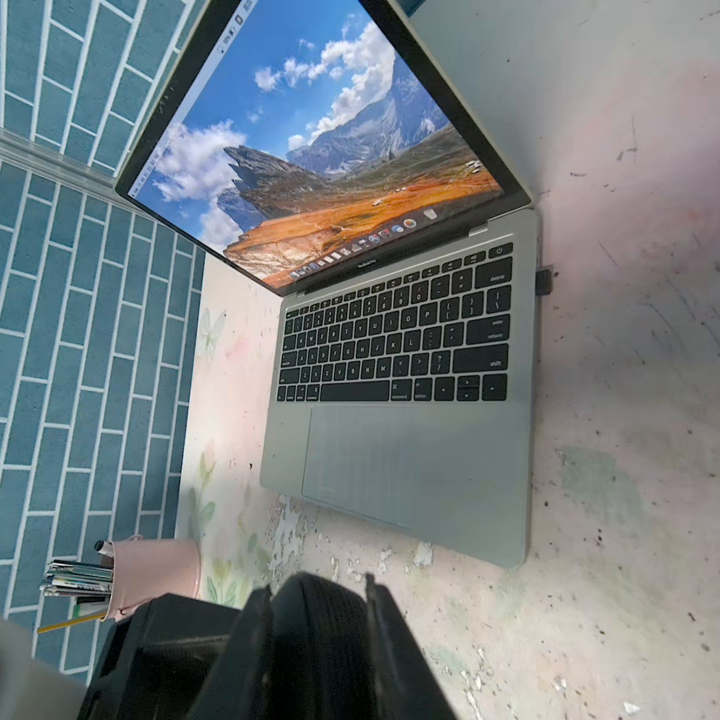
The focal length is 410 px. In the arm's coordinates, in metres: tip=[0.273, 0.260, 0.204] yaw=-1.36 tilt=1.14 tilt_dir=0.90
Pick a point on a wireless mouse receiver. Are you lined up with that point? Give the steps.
Wireless mouse receiver: pixel (543, 280)
Spot straight below the gripper: (625, 560)
Error right in the picture: about -0.011 m
Error up in the picture: about 0.153 m
Picture right, in the arm's axes = (cos(yaw), sin(yaw)) = (cos(-1.36), sin(-1.36)) = (0.209, -0.978)
Picture up, in the arm's axes = (-sin(yaw), cos(yaw)) = (0.978, 0.209)
Move = error right * picture right + error up * picture up = -0.011 * (0.209, -0.978) + 0.153 * (0.978, 0.209) = (0.147, 0.043) m
Target = tip + move = (0.273, 0.260) + (0.147, 0.043) = (0.420, 0.303) m
Length of the move = sqrt(0.147^2 + 0.043^2) = 0.153 m
Lined up (within 0.02 m)? 0.153 >= 0.02, so no
